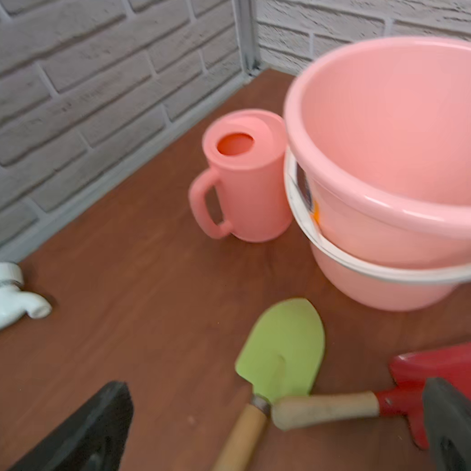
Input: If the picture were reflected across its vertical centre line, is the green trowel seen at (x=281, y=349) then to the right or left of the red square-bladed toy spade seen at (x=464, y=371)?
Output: right
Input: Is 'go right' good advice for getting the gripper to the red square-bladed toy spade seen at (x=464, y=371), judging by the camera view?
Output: yes
